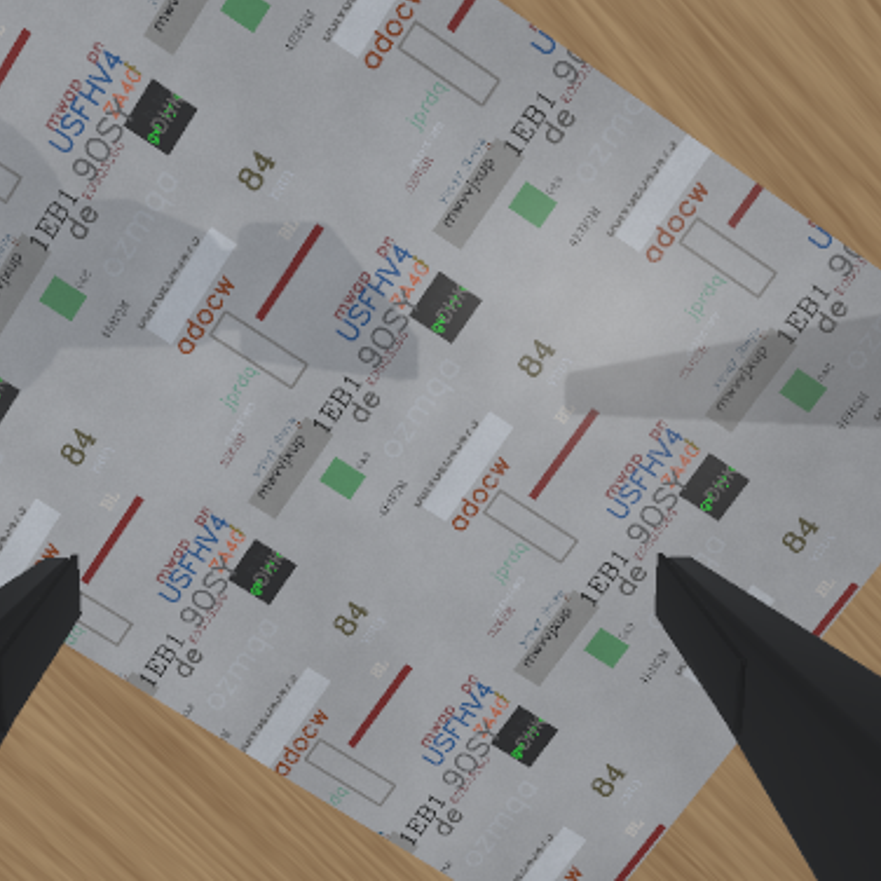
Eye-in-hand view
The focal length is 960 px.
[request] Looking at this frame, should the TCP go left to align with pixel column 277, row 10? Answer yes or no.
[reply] Yes
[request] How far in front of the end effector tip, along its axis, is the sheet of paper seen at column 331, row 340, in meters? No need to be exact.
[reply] 0.11m
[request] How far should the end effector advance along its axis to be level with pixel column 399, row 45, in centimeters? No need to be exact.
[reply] 11cm
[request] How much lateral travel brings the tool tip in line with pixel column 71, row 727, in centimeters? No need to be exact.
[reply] 8cm to the left
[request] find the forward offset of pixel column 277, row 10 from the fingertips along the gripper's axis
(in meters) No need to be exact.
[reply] 0.11m
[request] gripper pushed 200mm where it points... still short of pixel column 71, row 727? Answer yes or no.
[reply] No
